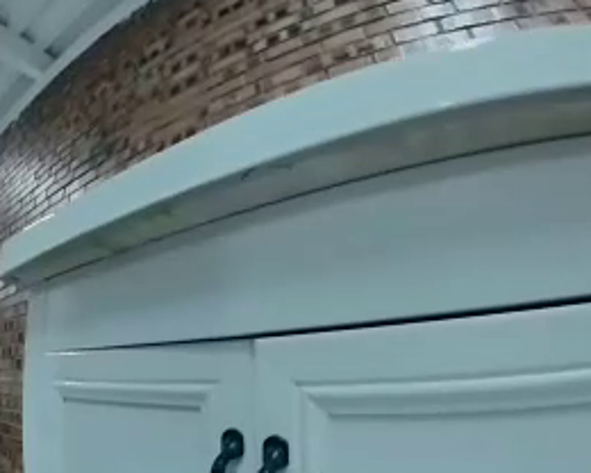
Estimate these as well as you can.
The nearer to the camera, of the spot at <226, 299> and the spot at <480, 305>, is the spot at <480, 305>.
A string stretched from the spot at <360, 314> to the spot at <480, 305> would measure 64 millimetres.
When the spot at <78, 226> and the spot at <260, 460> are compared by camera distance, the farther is the spot at <78, 226>.
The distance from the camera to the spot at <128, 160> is 1178 millimetres.
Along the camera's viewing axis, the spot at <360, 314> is 189 millimetres out.
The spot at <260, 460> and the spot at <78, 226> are 251 millimetres apart.
